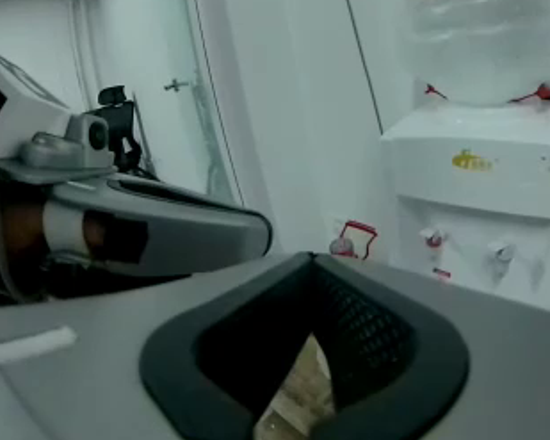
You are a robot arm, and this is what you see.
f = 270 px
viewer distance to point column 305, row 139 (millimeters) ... 852
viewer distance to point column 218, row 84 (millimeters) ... 640
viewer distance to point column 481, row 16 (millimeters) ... 209
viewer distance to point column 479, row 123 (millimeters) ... 284
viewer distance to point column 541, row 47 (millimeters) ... 195
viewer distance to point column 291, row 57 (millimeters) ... 716
